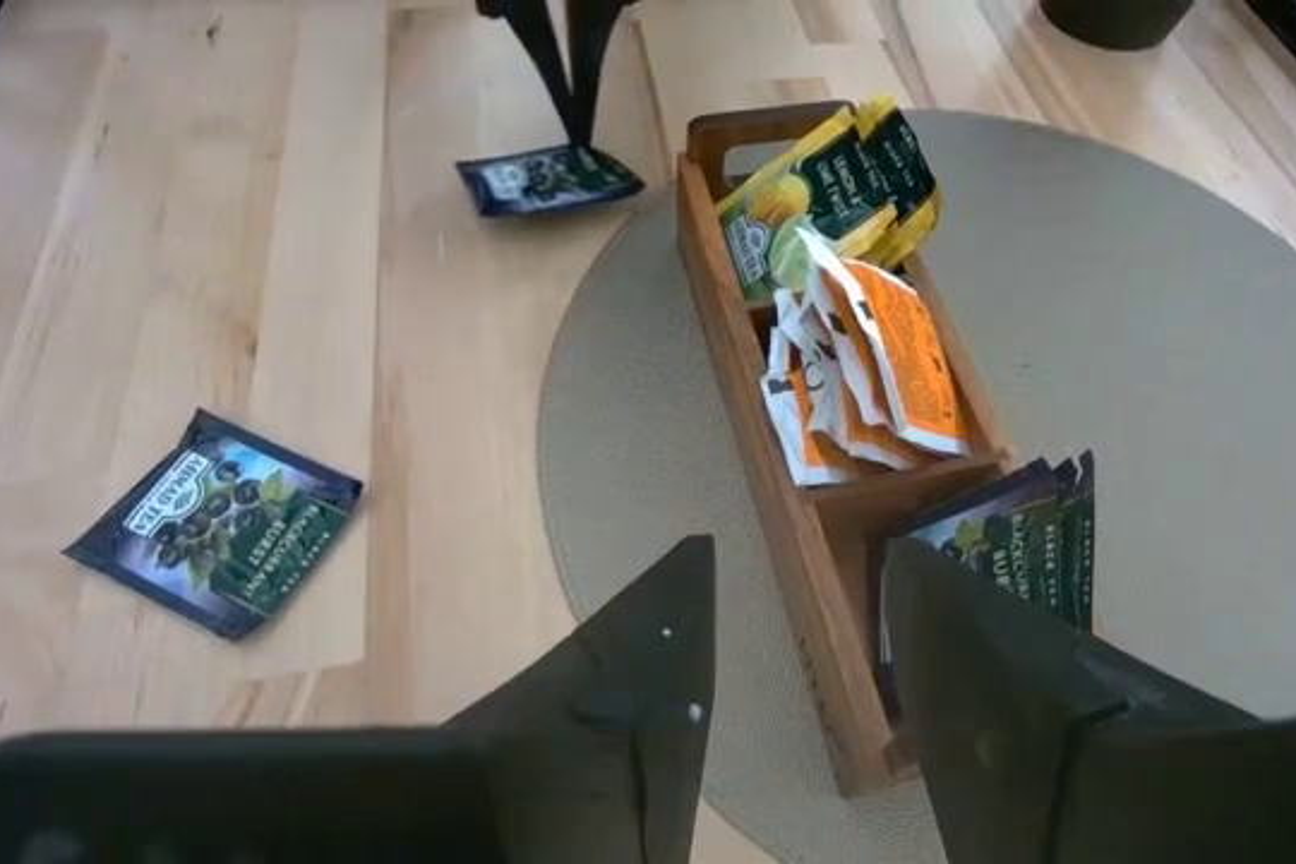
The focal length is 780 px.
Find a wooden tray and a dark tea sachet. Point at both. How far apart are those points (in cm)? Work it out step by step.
Wooden tray: at (822, 524), depth ≈ 25.2 cm
Dark tea sachet: at (212, 538), depth ≈ 26.8 cm
Difference in the image plane ≈ 21.0 cm
Depth difference = 26.8 - 25.2 = 1.6 cm
Total distance = √(difference in the image plane² + depth difference²) = √(21.0² + 1.6²) = 21.1 cm
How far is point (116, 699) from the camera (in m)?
0.243
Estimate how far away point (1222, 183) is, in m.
0.403
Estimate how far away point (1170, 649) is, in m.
0.272
